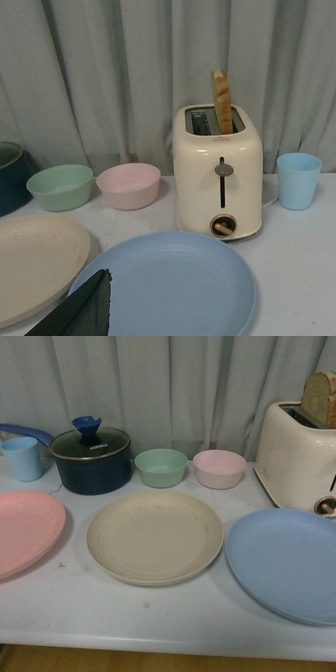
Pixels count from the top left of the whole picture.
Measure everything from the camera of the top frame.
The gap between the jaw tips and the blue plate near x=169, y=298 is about 347 mm.
